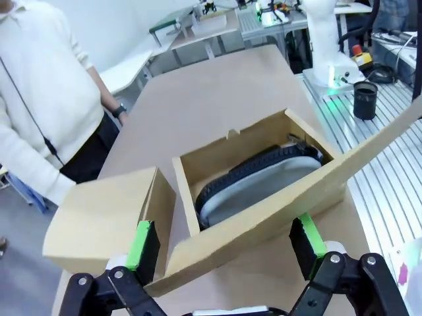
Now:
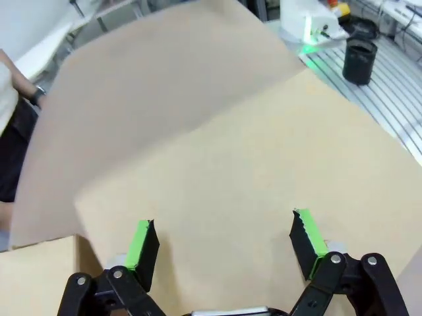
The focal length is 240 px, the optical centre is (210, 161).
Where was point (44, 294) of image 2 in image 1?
[130, 191]
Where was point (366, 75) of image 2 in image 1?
[370, 112]
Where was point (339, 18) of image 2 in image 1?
[360, 66]
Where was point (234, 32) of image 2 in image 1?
[270, 77]
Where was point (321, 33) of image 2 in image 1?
[341, 79]
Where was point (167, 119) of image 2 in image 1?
[216, 128]
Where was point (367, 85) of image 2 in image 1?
[371, 120]
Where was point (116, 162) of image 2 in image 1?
[181, 148]
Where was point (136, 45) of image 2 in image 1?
[203, 80]
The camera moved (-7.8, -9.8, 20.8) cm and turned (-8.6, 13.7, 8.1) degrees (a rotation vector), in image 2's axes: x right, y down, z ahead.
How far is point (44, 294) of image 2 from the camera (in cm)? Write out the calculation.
Same point in image 1: (130, 191)
Lens distortion: too large to triangulate
Depth by eye ~ 15.1 cm
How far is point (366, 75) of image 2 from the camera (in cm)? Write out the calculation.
Same point in image 1: (370, 112)
Lens distortion: too large to triangulate
Depth by eye ~ 47.5 cm
